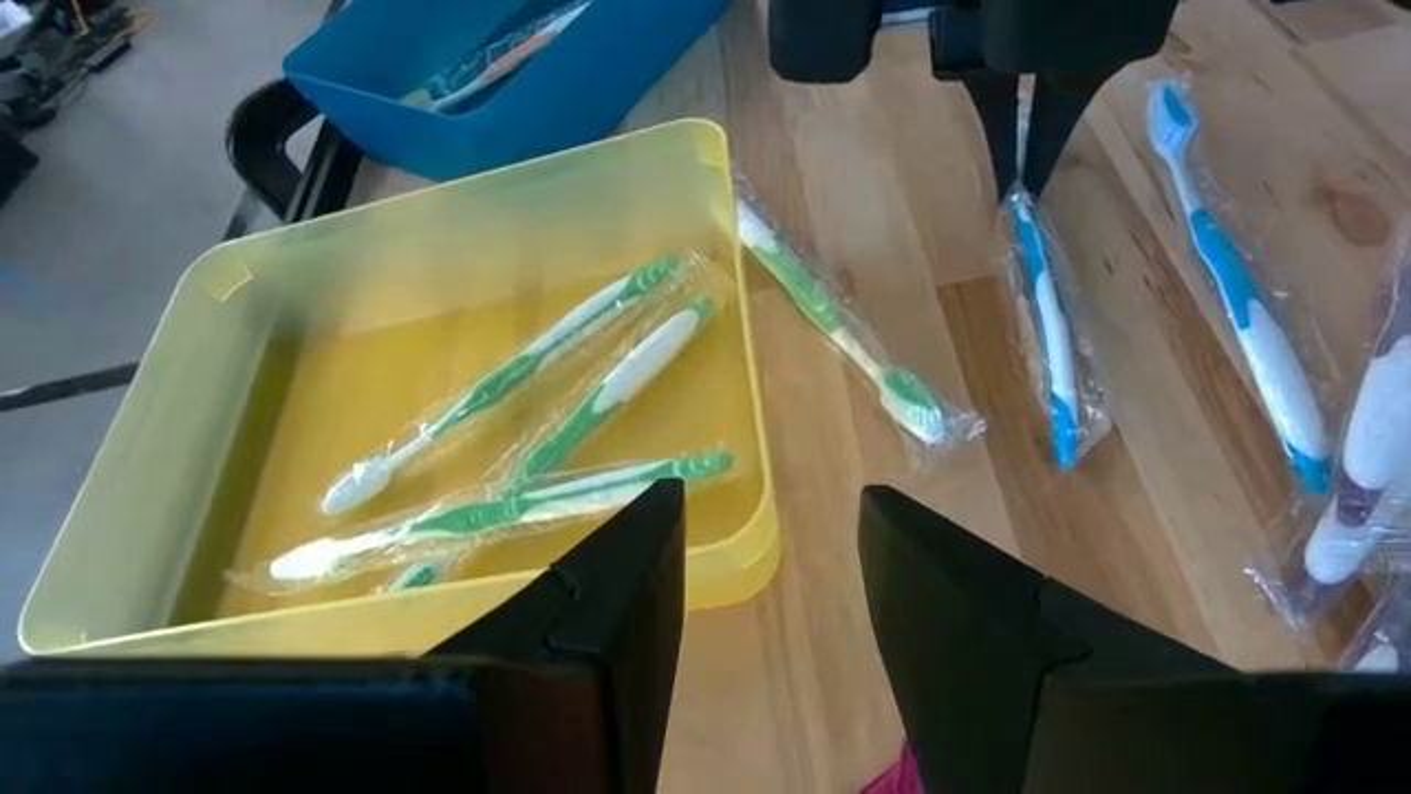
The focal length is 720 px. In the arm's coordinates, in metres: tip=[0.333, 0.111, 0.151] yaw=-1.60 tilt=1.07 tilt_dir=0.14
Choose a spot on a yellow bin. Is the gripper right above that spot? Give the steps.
Yellow bin: pixel (340, 318)
Spot straight below the gripper: (883, 747)
Error right in the image: about -0.235 m
Error up in the image: about 0.209 m
Image right, in the arm's axes = (cos(yaw), sin(yaw)) = (cos(-1.60), sin(-1.60)) = (-0.029, -1.000)
Image up, in the arm's axes = (-sin(yaw), cos(yaw)) = (1.000, -0.029)
Move = error right * image right + error up * image up = -0.235 * (-0.029, -1.000) + 0.209 * (1.000, -0.029) = (0.216, 0.229) m
Target = tip + move = (0.333, 0.111) + (0.216, 0.229) = (0.549, 0.340) m
Length of the move = sqrt(0.216^2 + 0.229^2) = 0.315 m
Lined up (within 0.02 m)? 0.315 >= 0.02, so no
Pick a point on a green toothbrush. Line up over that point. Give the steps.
Green toothbrush: pixel (600, 309)
Spot straight below the gripper: (883, 747)
Error right in the image: about -0.094 m
Error up in the image: about 0.183 m
Image right, in the arm's axes = (cos(yaw), sin(yaw)) = (cos(-1.60), sin(-1.60)) = (-0.029, -1.000)
Image up, in the arm's axes = (-sin(yaw), cos(yaw)) = (1.000, -0.029)
Move = error right * image right + error up * image up = -0.094 * (-0.029, -1.000) + 0.183 * (1.000, -0.029) = (0.186, 0.089) m
Target = tip + move = (0.333, 0.111) + (0.186, 0.089) = (0.519, 0.200) m
Length of the move = sqrt(0.186^2 + 0.089^2) = 0.206 m
Lined up to begin with (within 0.02 m)? 0.206 >= 0.02, so no
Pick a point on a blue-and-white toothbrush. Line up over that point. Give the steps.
Blue-and-white toothbrush: pixel (1282, 378)
Spot straight below the gripper: (883, 747)
Error right in the image: about 0.143 m
Error up in the image: about 0.096 m
Image right, in the arm's axes = (cos(yaw), sin(yaw)) = (cos(-1.60), sin(-1.60)) = (-0.029, -1.000)
Image up, in the arm's axes = (-sin(yaw), cos(yaw)) = (1.000, -0.029)
Move = error right * image right + error up * image up = 0.143 * (-0.029, -1.000) + 0.096 * (1.000, -0.029) = (0.092, -0.146) m
Target = tip + move = (0.333, 0.111) + (0.092, -0.146) = (0.425, -0.035) m
Length of the move = sqrt(0.092^2 + (-0.146)^2) = 0.173 m
Lined up to begin with (within 0.02 m)? 0.173 >= 0.02, so no
